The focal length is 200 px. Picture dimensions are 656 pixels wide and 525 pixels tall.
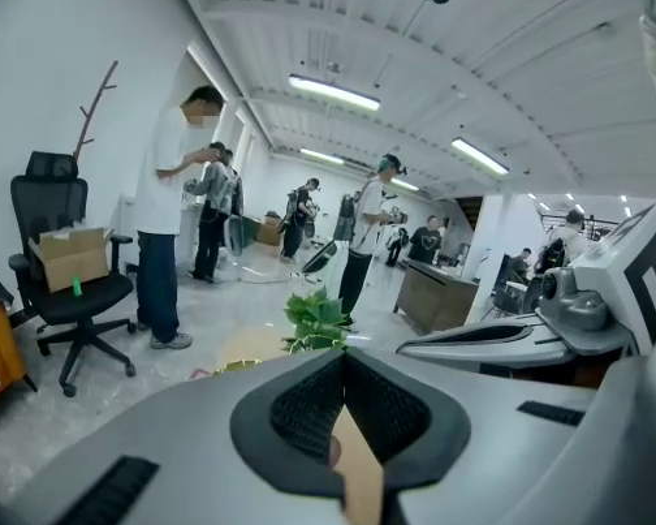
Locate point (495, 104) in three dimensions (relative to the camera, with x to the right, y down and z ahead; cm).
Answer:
(196.9, -186.3, 144.1)

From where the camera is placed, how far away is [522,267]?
3.040 m

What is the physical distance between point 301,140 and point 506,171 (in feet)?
15.182

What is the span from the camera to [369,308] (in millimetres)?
2571

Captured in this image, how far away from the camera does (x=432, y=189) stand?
4697mm

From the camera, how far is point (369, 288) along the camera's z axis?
329.7cm

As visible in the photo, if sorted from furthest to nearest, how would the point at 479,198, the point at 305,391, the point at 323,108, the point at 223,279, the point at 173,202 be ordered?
1. the point at 479,198
2. the point at 323,108
3. the point at 223,279
4. the point at 173,202
5. the point at 305,391

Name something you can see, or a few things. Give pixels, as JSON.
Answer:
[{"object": "box", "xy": [73, 271]}]

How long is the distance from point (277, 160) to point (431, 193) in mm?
4289

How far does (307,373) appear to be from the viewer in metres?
0.078

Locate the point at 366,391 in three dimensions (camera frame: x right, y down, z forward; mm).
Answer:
(17, 61, 83)

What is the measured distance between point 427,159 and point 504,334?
474.9 cm

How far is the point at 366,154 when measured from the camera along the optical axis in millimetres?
4535

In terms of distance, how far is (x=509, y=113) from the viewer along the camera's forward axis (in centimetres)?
144.9

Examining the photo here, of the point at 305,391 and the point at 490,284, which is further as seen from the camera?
the point at 490,284

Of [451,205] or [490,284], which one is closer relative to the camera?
[490,284]

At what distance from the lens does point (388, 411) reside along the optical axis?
0.068 meters

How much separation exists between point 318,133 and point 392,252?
3.450 metres
